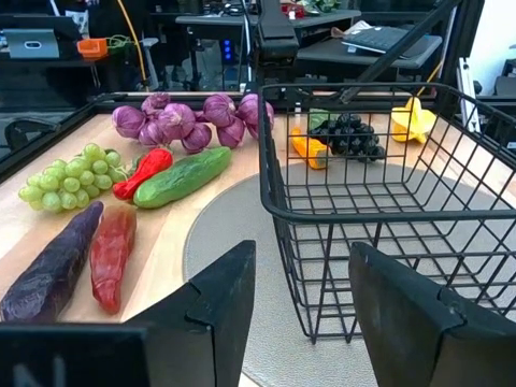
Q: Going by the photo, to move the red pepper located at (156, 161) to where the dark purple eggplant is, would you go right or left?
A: Left.
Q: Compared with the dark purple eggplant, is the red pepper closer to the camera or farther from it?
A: Farther.
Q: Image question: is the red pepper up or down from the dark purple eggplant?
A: Up.
